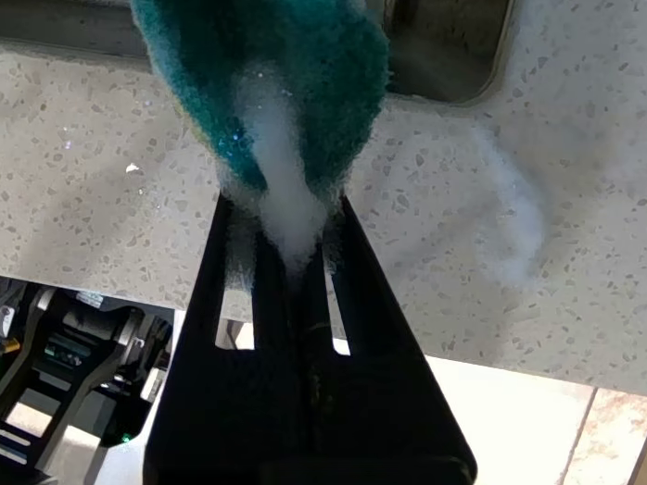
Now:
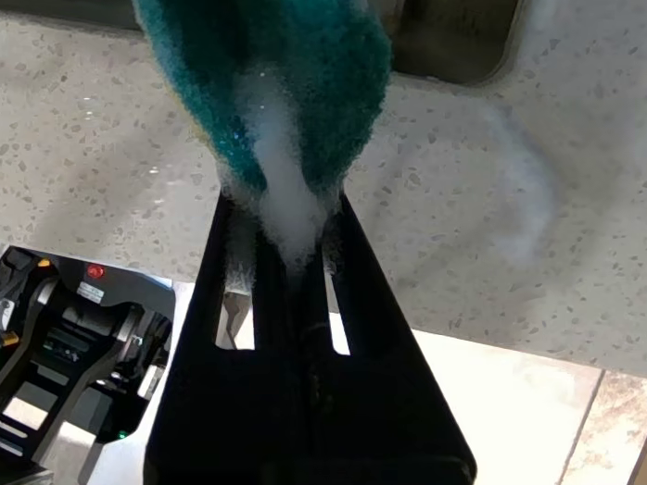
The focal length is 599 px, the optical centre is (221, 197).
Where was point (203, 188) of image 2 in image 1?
[188, 214]
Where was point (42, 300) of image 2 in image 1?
[41, 306]
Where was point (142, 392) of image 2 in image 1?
[145, 395]
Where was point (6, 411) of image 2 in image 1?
[9, 419]
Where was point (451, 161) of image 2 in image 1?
[440, 182]
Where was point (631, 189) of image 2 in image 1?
[625, 207]
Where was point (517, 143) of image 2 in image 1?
[507, 163]
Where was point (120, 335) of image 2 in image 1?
[121, 339]
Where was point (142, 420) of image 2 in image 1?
[145, 423]
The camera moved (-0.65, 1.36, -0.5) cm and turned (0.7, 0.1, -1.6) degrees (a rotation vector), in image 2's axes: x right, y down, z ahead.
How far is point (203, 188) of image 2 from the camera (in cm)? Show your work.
In image 1: (188, 214)
Lens distortion: small
Without the rotation = (188, 214) rotated by (-0.7, -0.1, 1.6) degrees = (186, 220)
Shift in y = 220 - 188 = 32 px
Pixels from centre = 220 - 197 = 23 px
Depth = (focal length * move down - pixels from centre * move ahead) / shift = (599 * 1.36 - 23 * (-0.5)) / 32 = (814.64 - (-11.5)) / 32 = 826.14 / 32 = 25.8 cm
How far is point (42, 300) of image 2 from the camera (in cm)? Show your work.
In image 1: (41, 306)
Lens distortion: small
Without the rotation = (41, 306) rotated by (-0.7, -0.1, 1.6) degrees = (36, 309)
Shift in y = 309 - 300 = 9 px, too small to triangulate
Estimated depth ≈ 105.8 cm
